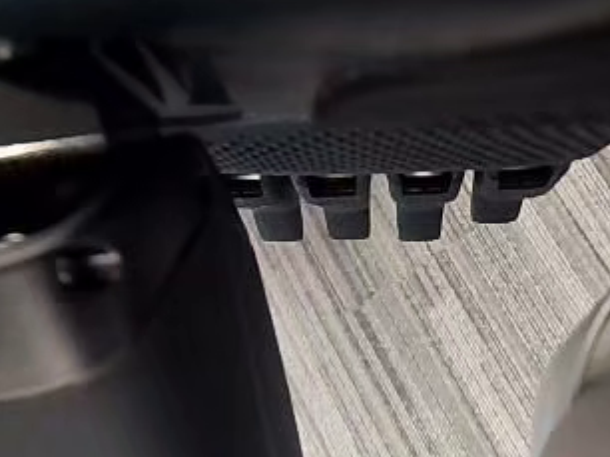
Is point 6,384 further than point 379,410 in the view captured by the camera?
No

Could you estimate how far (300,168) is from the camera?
0.276 feet

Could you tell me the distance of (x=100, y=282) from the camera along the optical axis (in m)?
0.049

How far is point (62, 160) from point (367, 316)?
2.009ft

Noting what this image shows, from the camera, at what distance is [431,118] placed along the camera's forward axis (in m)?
0.066

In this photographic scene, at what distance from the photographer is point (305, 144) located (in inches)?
2.92

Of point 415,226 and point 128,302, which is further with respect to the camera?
point 415,226

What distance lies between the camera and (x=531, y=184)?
0.117 meters

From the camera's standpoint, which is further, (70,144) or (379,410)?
(379,410)

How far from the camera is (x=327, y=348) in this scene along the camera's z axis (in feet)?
2.190

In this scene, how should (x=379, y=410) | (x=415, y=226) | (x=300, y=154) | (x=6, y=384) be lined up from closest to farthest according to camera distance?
1. (x=6, y=384)
2. (x=300, y=154)
3. (x=415, y=226)
4. (x=379, y=410)

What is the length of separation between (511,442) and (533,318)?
0.403 ft

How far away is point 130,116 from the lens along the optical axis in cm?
5.7

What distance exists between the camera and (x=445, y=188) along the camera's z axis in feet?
0.382

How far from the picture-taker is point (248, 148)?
7.5cm

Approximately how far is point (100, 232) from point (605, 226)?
22.60 inches

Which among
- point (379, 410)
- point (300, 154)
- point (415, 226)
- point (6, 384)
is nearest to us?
point (6, 384)

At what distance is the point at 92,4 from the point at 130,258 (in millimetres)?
19

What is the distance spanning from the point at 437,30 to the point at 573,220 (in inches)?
22.01

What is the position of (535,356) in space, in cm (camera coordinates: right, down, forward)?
(22.2, 12.2, 55.5)

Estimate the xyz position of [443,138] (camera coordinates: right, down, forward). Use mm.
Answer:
(17, -11, 73)

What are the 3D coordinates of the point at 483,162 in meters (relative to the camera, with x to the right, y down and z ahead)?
(0.025, -0.009, 0.083)
